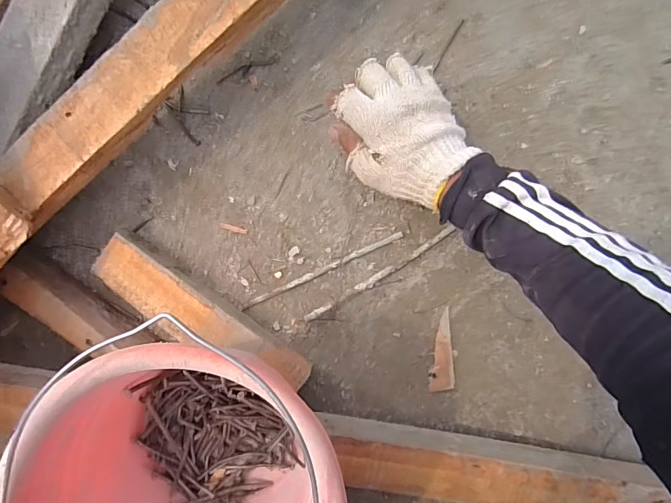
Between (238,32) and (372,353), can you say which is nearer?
(238,32)

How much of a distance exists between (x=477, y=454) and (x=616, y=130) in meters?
0.37

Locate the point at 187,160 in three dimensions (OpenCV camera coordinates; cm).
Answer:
(-17.2, -10.4, 48.2)

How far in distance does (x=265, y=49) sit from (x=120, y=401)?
388 mm

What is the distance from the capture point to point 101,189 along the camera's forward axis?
0.49m

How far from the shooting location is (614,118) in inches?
17.99

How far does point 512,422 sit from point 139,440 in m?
0.40

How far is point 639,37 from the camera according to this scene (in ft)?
1.48

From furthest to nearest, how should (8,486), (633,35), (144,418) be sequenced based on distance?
(633,35)
(144,418)
(8,486)

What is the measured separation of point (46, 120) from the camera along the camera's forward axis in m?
0.39

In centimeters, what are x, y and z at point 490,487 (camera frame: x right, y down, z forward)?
(15.8, 24.2, 42.1)

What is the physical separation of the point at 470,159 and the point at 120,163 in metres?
0.38

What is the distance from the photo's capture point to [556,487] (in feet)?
1.38

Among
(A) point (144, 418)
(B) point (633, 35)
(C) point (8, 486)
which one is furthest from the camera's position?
(B) point (633, 35)

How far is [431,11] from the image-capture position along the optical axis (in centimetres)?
46.4

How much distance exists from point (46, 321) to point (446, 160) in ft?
1.52

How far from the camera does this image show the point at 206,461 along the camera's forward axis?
0.40 m

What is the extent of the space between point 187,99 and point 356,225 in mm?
242

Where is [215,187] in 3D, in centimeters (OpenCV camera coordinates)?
(-13.9, -7.2, 48.0)

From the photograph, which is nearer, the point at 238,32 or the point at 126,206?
the point at 238,32

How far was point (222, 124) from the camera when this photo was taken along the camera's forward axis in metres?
0.48

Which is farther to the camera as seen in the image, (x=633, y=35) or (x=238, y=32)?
(x=633, y=35)

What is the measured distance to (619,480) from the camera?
42.3 cm
